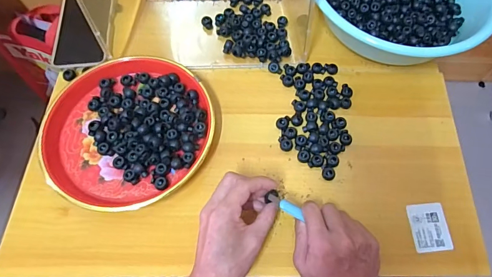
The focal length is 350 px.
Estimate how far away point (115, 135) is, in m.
0.474
